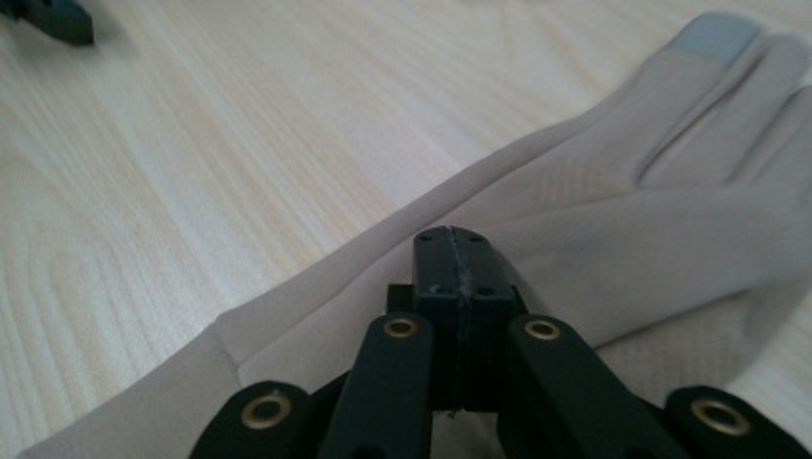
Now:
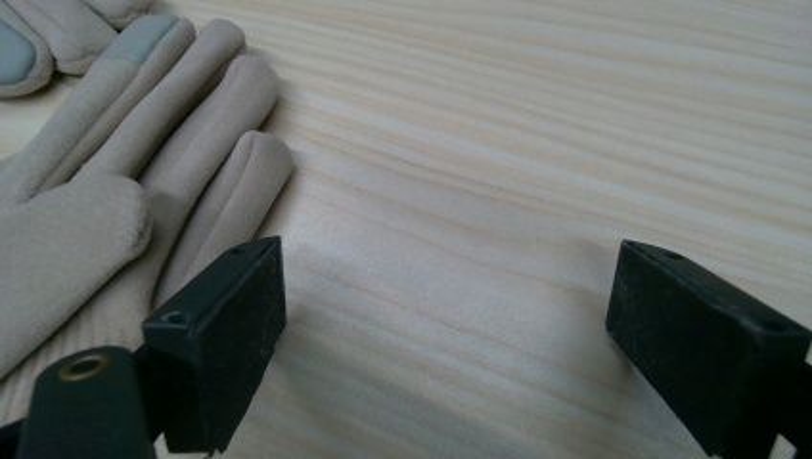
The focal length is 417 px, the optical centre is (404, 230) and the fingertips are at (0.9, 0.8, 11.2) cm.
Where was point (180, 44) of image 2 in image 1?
[755, 56]
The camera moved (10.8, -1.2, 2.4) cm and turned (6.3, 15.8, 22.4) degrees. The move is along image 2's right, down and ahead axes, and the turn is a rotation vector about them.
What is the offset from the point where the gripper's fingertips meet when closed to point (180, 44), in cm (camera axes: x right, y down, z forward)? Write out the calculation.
In image 1: (755, 56)
Lens distortion: small
With the camera's turn undone = (755, 56) rotated by (-6.3, -15.8, -22.4) degrees = (521, 49)
Parallax in x = 521 - 180 = 341 px
Pixels from centre = 521 - 404 = 117 px
Depth = (focal length * move right - pixels from centre * move ahead) / parallax = (417 * 10.8 - 117 * 2.4) / 341 = (4503.6 - 280.8) / 341 = 4222.8 / 341 = 12.4 cm
Right of the camera = (x - centre x) * depth / focal length = (180 - 404) * 12.4 / 417 = -6.7 cm
Down from the camera = (y - centre y) * depth / focal length = (44 - 230) * 12.4 / 417 = -5.5 cm
From the fingertips = (right, down, depth) - fingertips = (-6.7, -5.5, 12.4) - (0.9, 0.8, 11.2) = (-7.6, -6.3, 1.2) cm
Would the fingertips close on that exact spot? no
